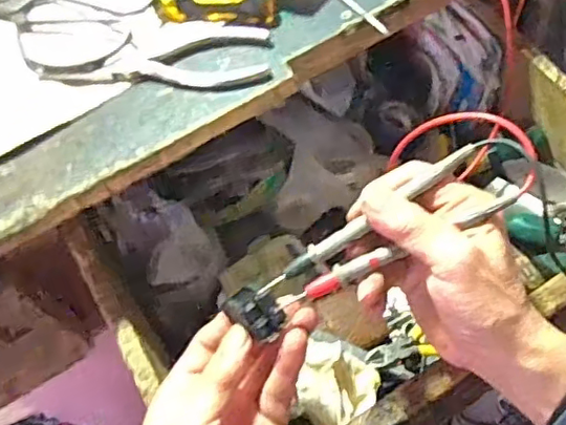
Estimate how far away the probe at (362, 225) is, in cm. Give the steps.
Edges: (260, 293), (484, 144)
Actual span ~ 15.3 cm
Span in the image = sqrt((484 - 260)**2 + (293 - 144)**2) = 269 px
Focal length ~ 620 px
Distance = focal length * actual span / span in the image = 620 * 15.3 / 269 = 35.3 cm
